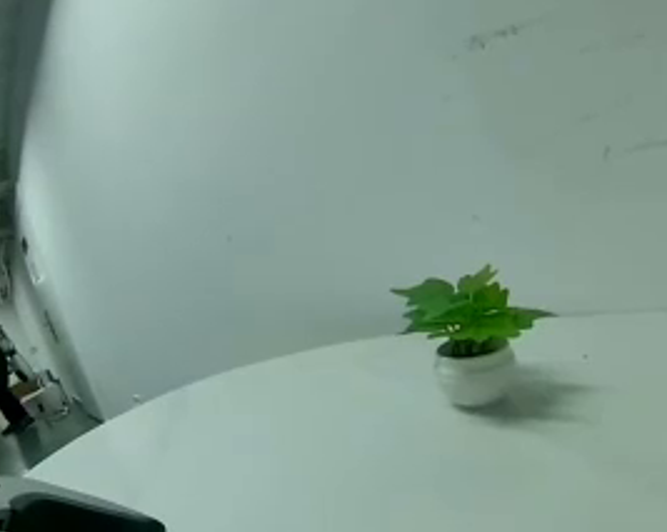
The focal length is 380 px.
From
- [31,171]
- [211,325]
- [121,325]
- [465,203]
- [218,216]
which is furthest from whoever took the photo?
[31,171]

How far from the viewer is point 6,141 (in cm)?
234.8

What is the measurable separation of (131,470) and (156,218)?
2.752ft

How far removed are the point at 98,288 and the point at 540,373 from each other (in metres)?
1.777

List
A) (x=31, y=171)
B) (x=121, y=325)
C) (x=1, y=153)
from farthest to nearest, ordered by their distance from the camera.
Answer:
(x=1, y=153)
(x=31, y=171)
(x=121, y=325)

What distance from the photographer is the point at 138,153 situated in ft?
3.179

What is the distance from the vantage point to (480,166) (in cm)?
45.7

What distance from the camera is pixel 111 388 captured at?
198.1 centimetres

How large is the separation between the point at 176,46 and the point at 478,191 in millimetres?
690

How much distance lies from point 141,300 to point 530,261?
3.957ft

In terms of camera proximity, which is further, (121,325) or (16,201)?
(16,201)

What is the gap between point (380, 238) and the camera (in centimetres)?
56.8

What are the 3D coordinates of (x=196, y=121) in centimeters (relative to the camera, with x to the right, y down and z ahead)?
(-27.7, -31.9, 77.4)

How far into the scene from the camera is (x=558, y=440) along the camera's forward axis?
0.682 ft

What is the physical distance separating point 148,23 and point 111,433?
904 millimetres

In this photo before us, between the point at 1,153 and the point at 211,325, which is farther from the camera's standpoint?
the point at 1,153

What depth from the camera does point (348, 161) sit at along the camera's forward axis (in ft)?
1.875

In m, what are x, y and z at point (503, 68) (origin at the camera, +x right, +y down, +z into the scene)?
(0.191, -0.221, 0.413)

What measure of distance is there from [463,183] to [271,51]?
377 mm

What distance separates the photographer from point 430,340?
46.8cm

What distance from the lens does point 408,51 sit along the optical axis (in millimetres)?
475

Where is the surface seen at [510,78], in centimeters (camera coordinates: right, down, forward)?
(19.7, -20.9, 41.1)
